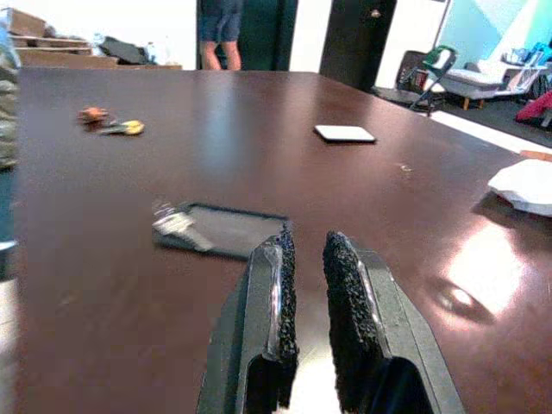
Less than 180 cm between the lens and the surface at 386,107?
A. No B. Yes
B. Yes
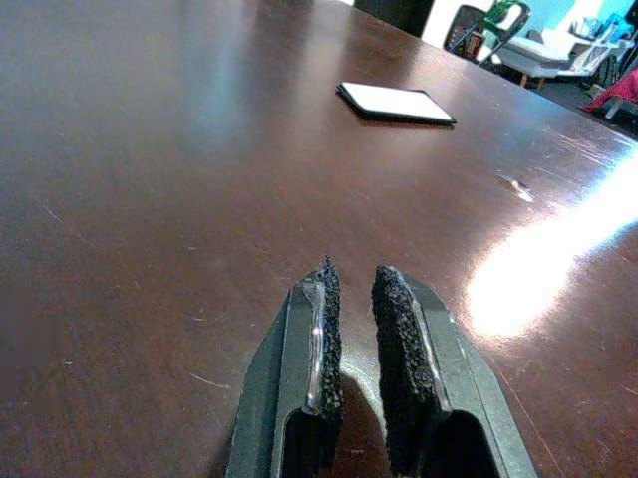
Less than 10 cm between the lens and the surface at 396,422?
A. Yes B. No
A. Yes
